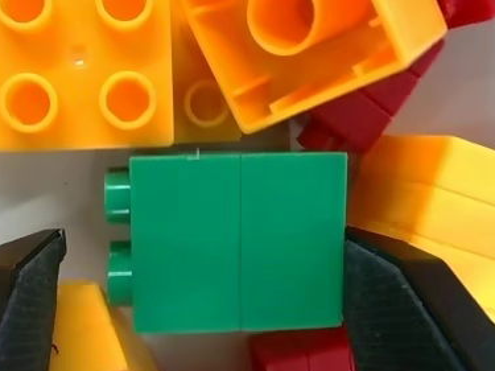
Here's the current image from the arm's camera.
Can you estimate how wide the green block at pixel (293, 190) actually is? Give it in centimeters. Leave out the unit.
1.8

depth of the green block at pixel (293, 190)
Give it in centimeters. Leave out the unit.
9.3

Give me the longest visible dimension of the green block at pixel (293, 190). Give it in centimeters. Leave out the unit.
3.1

